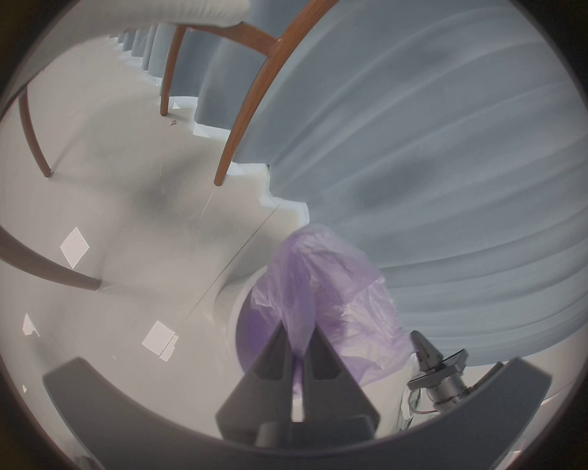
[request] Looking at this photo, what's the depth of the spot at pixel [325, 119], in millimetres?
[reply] 320 millimetres
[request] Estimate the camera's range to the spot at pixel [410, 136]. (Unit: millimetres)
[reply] 260 millimetres
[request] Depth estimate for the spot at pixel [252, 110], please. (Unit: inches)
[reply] 9.1 inches
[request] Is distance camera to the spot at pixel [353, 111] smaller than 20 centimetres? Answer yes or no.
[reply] no
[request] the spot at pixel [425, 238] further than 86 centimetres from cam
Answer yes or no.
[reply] no
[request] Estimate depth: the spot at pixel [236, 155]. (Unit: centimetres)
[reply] 42.8 centimetres
